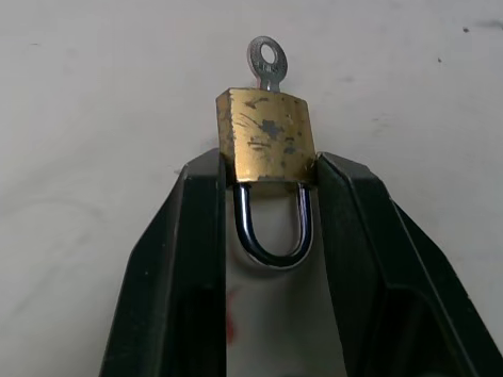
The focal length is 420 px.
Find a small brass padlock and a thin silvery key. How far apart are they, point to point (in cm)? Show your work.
Small brass padlock: at (264, 135), depth ≈ 9.7 cm
Thin silvery key: at (266, 66), depth ≈ 11.2 cm
Gap across the image ≈ 1.9 cm
Depth gap = 11.2 - 9.7 = 1.5 cm
Straight-line distance = √(gap across the image² + depth gap²) = √(1.9² + 1.5²) = 2.4 cm
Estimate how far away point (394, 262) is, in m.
0.064
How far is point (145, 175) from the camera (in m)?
0.120
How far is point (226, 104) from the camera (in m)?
0.100
